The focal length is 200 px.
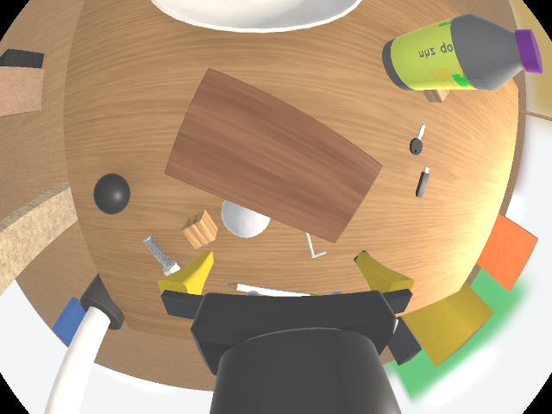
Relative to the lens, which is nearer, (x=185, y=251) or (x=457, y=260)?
(x=185, y=251)

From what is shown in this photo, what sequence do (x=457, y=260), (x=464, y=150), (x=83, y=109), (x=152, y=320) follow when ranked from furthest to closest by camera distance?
1. (x=457, y=260)
2. (x=152, y=320)
3. (x=464, y=150)
4. (x=83, y=109)

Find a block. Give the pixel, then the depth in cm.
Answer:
(270, 158), 10.3 cm

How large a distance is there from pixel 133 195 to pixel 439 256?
1.590 ft

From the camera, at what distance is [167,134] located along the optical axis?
15.4 centimetres

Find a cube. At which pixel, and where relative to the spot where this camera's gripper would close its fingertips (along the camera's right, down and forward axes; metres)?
(200, 229), offset (-0.075, -0.013, 0.044)

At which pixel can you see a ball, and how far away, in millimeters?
[242, 220], 151 millimeters

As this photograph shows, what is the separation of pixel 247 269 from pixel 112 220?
172 mm

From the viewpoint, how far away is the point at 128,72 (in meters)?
0.121

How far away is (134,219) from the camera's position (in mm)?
180

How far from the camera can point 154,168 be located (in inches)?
6.45

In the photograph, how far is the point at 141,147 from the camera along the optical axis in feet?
0.504

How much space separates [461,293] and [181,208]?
5.846 feet

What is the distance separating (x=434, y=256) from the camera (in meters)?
0.280

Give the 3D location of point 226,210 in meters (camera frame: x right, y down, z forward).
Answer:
(-0.039, 0.003, 0.155)

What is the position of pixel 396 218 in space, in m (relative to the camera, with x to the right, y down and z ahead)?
(0.155, 0.015, 0.227)

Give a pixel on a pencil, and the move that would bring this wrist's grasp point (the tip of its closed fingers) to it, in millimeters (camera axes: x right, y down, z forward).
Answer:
[266,291], offset (-18, 70, 108)

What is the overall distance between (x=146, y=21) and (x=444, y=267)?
60.9 cm

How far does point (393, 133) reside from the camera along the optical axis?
181 mm

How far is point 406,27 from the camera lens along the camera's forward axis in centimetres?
12.8

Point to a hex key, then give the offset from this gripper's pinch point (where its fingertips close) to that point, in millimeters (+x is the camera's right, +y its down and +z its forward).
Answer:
(311,248), offset (33, 13, 95)

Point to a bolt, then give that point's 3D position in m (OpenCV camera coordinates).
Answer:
(161, 256), at (-0.123, 0.054, 0.187)

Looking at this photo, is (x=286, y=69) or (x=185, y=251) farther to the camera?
(x=185, y=251)
